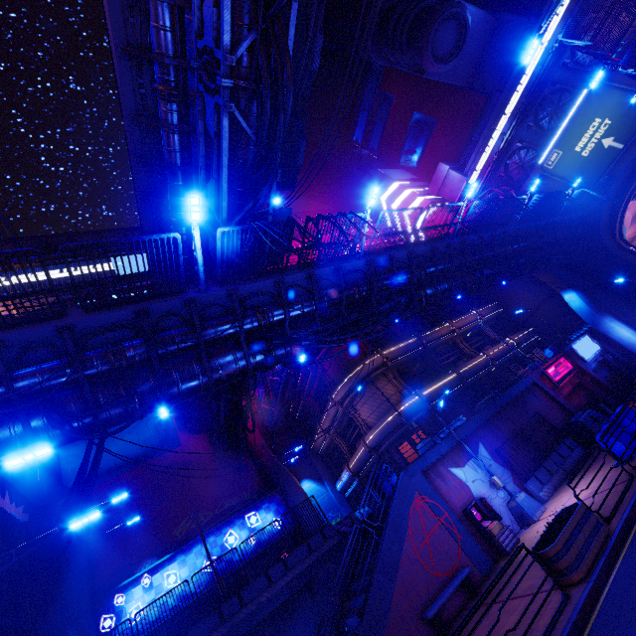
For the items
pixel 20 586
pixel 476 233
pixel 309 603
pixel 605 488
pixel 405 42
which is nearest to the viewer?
pixel 605 488

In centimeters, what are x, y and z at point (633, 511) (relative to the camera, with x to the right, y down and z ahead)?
(876, 537, 883)

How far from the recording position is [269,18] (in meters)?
7.87

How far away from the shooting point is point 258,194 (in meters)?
11.3

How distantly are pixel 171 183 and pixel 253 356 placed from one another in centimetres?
814

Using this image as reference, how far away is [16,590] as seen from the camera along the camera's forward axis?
1278 cm

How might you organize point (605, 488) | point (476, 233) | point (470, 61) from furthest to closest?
point (470, 61), point (476, 233), point (605, 488)

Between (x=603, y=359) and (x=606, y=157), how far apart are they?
703 inches

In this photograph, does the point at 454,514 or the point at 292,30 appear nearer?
the point at 292,30

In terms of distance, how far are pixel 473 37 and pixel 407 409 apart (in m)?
46.9

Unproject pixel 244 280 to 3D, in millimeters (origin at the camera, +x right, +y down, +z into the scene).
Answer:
(-2767, -1412, 12047)

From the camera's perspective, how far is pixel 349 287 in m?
14.2

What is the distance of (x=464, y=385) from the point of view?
89.8 ft

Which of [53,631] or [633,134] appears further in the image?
[633,134]

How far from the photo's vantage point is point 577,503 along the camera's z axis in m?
9.09

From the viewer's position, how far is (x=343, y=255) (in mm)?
14539

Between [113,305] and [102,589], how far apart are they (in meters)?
21.0

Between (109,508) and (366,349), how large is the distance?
22.8 metres

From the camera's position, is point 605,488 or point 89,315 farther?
point 605,488

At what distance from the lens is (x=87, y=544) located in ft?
68.9

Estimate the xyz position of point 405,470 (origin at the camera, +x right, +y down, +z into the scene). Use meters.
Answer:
(4.13, 7.16, 14.92)

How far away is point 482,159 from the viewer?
37.7m

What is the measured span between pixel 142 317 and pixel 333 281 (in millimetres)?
8178
